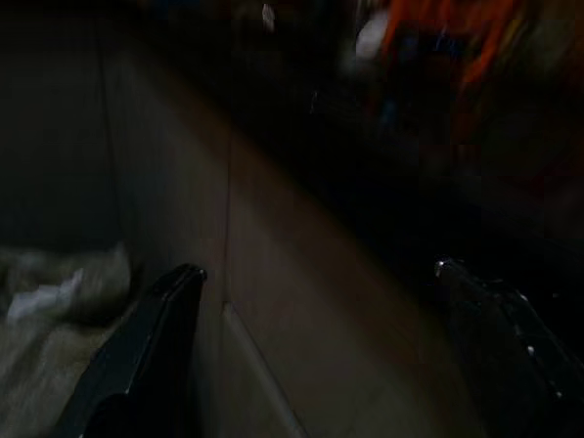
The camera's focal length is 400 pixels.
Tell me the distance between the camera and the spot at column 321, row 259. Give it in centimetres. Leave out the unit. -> 23
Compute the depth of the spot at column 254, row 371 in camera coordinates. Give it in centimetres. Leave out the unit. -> 36
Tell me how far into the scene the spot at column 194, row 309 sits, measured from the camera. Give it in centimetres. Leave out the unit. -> 10
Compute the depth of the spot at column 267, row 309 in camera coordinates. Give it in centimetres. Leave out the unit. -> 31
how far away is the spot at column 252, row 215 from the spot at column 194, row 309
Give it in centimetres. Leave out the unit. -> 21
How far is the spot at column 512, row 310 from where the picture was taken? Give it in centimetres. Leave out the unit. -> 8
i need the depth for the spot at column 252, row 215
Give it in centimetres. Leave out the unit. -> 31
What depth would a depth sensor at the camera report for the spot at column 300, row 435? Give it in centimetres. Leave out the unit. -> 30
